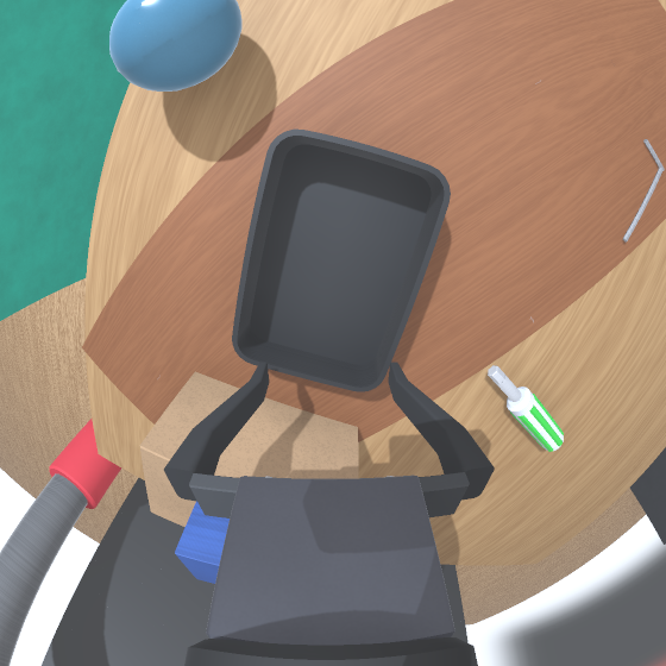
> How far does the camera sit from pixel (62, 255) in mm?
about 442 millimeters
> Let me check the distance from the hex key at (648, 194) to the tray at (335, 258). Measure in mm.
about 234 millimeters
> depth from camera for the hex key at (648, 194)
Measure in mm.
about 122 millimeters
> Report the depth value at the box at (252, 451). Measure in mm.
about 163 millimeters
